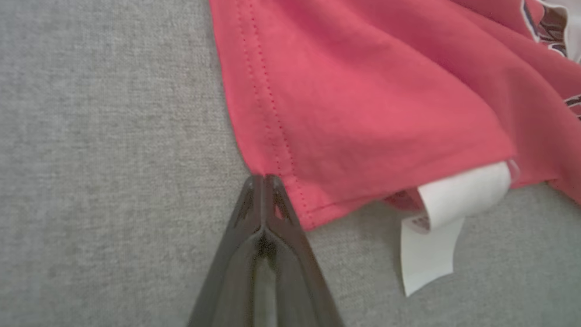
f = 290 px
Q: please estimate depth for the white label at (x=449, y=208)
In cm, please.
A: 8.9 centimetres
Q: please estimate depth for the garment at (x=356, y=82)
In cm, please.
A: 10.1 centimetres
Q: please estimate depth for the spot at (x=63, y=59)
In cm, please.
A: 8.3 centimetres
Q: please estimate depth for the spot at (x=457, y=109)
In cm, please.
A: 9.5 centimetres
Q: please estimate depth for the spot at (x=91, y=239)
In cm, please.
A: 7.6 centimetres
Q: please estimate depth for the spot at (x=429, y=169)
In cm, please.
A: 9.0 centimetres
